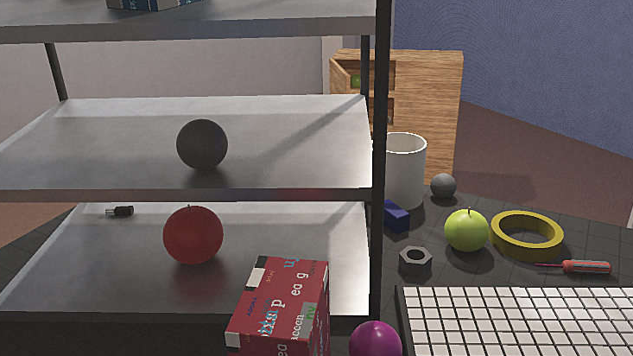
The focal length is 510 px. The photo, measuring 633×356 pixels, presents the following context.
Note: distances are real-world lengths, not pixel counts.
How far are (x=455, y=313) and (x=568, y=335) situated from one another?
0.121m

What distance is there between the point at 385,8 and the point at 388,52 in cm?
3.9

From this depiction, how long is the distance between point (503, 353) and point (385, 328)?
133 millimetres

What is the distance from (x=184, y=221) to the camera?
2.190 ft

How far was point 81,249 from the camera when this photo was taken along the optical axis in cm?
74.1

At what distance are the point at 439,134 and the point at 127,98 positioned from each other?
153.8 centimetres

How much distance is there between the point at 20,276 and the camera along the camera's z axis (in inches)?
27.16

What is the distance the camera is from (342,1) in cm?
52.1

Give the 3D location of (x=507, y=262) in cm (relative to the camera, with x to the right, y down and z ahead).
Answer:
(26.4, 11.6, 71.8)

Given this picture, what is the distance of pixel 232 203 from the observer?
2.774 ft

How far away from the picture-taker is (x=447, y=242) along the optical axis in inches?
30.03

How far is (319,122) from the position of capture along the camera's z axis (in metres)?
0.691

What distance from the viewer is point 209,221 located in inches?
26.70

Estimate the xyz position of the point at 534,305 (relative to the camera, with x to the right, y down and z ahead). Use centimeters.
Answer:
(26.1, 15.2, 62.0)

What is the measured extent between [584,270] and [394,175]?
0.292 meters

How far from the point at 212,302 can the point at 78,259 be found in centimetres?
22.8

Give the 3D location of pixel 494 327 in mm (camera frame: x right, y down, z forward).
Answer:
(202, 170, 591)

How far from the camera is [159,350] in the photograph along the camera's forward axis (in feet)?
1.936
